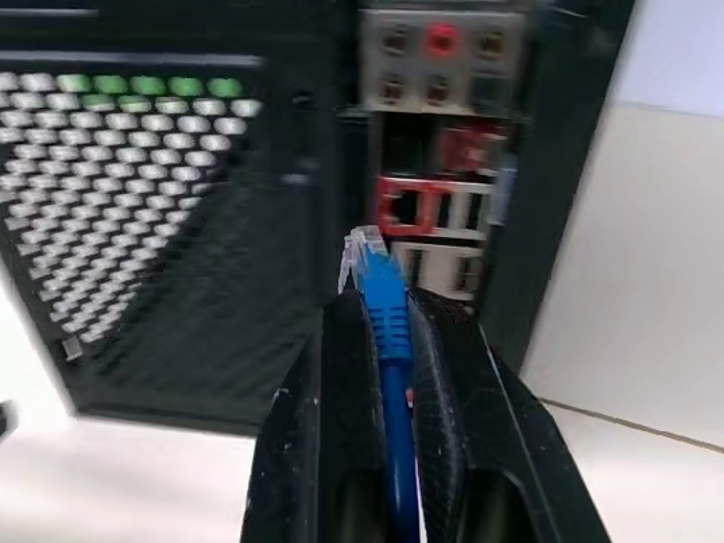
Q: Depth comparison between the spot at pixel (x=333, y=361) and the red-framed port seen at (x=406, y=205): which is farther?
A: I'd go with the red-framed port seen at (x=406, y=205).
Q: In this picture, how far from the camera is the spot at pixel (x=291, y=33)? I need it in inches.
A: 5.0in or so.
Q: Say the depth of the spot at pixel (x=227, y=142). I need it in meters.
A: 0.145m or so.
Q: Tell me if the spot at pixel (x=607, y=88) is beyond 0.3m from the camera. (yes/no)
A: No
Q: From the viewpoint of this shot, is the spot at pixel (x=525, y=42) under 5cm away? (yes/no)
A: No
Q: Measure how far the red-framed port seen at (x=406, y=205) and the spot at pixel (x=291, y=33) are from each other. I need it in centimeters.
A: Close to 5.7cm.
